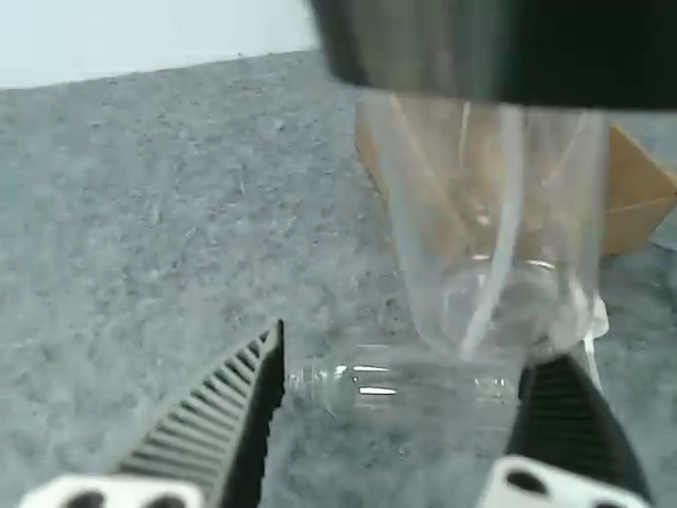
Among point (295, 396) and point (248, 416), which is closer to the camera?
point (248, 416)

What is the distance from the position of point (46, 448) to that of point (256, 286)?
122 millimetres

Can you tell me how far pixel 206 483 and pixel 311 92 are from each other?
329 millimetres

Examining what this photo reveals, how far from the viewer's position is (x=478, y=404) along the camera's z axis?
0.231 m

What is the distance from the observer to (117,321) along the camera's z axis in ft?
0.826

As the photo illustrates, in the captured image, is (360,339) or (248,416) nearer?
(248,416)

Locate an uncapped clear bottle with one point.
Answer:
(423,386)

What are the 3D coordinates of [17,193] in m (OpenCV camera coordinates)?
(-0.203, -0.041, 0.304)

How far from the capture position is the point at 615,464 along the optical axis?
76mm

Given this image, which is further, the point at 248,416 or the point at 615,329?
the point at 615,329

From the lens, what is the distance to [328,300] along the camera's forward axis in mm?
261

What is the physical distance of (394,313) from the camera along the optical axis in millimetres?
258

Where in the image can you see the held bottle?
(487, 234)

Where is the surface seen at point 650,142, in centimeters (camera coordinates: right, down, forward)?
(23.4, -8.6, 35.7)

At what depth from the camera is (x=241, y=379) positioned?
4.00 inches

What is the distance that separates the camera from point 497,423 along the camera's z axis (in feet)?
0.739

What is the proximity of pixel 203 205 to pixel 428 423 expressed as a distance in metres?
0.183

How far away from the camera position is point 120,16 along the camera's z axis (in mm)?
376
